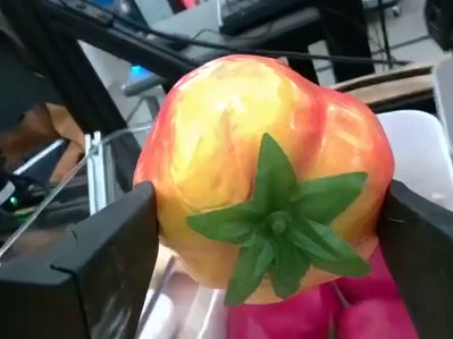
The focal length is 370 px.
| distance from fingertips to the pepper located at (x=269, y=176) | 1.0 inches. |
